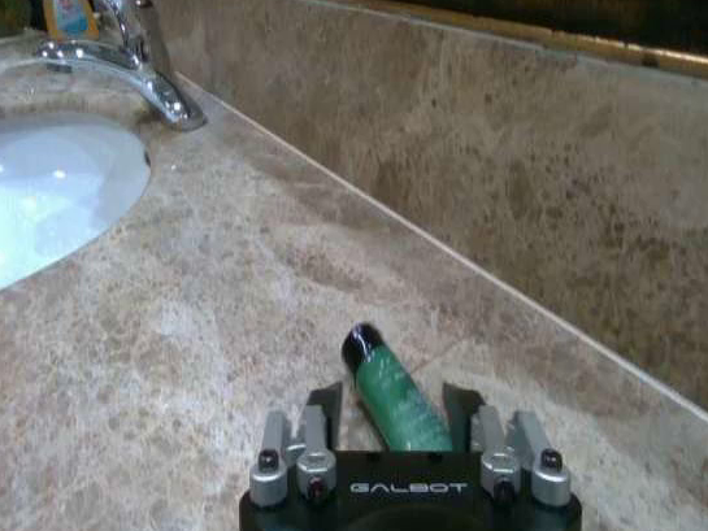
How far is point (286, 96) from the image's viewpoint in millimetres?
467

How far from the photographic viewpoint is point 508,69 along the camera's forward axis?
25.2 centimetres

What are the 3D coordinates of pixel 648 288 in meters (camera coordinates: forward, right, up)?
(0.221, 0.159, -0.010)

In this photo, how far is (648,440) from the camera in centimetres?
20.7

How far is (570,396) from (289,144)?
362 mm

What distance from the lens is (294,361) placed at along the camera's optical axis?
10.34 inches

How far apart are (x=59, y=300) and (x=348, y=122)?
25.3 cm

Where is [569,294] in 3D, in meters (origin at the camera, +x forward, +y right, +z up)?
(0.259, 0.135, -0.014)

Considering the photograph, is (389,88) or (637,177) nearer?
(637,177)

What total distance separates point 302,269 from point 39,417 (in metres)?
0.172

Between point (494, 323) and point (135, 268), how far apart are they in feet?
0.897

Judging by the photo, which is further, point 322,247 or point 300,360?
point 322,247

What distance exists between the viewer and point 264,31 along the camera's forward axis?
1.542 feet

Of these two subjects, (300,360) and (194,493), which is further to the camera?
(300,360)

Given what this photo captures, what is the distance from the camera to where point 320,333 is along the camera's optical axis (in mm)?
278

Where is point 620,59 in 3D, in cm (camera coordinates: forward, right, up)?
(20.4, 13.2, 7.7)

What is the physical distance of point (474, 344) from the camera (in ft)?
0.859

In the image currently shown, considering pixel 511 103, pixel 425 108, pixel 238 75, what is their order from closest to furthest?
pixel 511 103 < pixel 425 108 < pixel 238 75

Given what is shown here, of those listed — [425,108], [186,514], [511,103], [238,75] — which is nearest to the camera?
[186,514]

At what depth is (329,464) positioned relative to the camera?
0.427 ft

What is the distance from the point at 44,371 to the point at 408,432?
22.9 cm

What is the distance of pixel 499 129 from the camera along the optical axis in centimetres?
26.8

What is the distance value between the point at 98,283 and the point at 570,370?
0.336 meters
